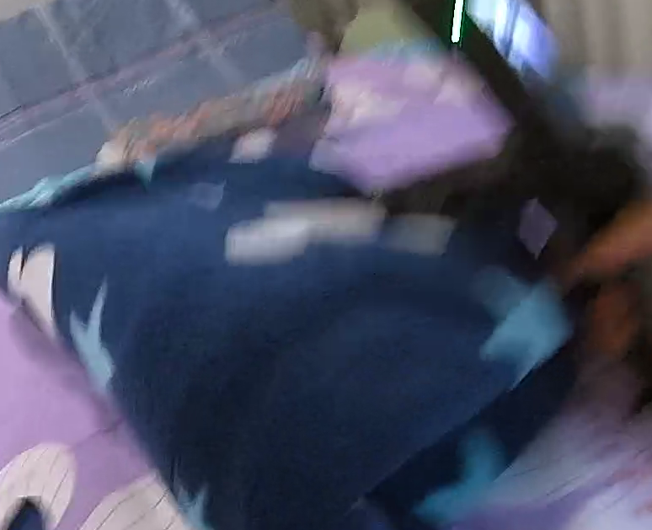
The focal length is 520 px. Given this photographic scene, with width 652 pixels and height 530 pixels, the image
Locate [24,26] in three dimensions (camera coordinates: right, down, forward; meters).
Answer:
(-0.651, -0.608, 0.988)

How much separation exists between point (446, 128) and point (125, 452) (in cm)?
45.3

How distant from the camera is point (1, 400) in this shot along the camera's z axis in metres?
0.276

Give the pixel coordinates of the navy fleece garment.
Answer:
(294, 360)

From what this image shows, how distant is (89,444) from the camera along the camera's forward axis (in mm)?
232

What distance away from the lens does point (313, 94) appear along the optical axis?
49.5cm

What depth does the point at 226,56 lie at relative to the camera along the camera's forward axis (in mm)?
1204

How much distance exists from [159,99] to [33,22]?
1.236 feet

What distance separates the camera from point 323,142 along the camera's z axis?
0.515 m

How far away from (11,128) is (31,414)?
910 mm

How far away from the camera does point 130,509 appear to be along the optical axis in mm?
194

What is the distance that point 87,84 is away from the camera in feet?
3.396

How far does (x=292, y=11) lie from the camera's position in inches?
57.49

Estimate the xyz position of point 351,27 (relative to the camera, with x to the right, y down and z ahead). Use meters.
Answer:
(0.105, -0.681, 1.380)

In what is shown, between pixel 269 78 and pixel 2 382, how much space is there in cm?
109.1

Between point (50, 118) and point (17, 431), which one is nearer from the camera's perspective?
point (17, 431)
